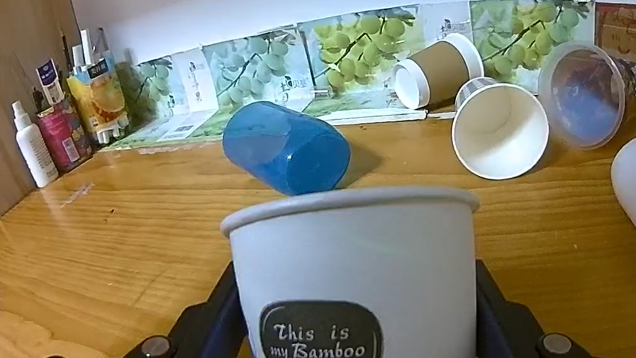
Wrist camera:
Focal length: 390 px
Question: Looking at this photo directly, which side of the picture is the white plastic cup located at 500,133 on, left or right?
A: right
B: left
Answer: A

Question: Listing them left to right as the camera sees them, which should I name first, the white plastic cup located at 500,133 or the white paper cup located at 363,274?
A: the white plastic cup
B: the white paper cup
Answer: B

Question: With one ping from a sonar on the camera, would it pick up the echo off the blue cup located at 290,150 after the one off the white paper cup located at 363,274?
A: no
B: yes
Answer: B

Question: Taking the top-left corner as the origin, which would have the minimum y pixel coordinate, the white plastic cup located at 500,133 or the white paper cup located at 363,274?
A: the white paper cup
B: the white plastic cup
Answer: B

